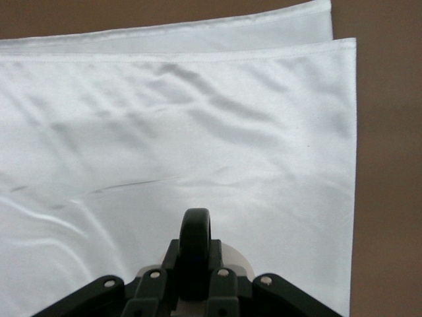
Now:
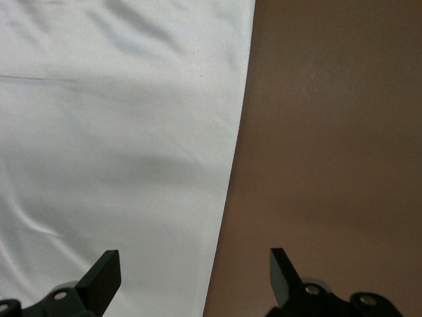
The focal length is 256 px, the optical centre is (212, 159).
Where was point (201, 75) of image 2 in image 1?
[312, 148]
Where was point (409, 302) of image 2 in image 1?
out of view
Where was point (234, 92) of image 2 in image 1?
[346, 157]
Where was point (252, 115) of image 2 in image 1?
[367, 174]
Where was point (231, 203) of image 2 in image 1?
[358, 263]
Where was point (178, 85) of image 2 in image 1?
[291, 161]
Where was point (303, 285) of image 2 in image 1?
on the gripper
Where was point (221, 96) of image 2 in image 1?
[335, 163]
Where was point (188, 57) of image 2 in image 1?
[298, 134]
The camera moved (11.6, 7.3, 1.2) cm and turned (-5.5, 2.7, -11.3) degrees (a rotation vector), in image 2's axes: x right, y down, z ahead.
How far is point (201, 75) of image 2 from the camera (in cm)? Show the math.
In image 1: (312, 148)
Lens distortion: small
With the camera's turn undone = (312, 148) rotated by (5.5, -2.7, 11.3) degrees = (301, 142)
Disparity in x = 301 - 201 = 100 px
Pixels from centre = 301 - 212 = 89 px
Depth = (focal length × move right - pixels from centre × move ahead) / disparity = (256 × 11.6 - 89 × 1.2) / 100 = (2969.6 - 106.8) / 100 = 2862.8 / 100 = 28.6 cm
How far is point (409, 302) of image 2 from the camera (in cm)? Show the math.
In image 1: out of view, so can't triangulate
Estimated depth ≈ 35.6 cm
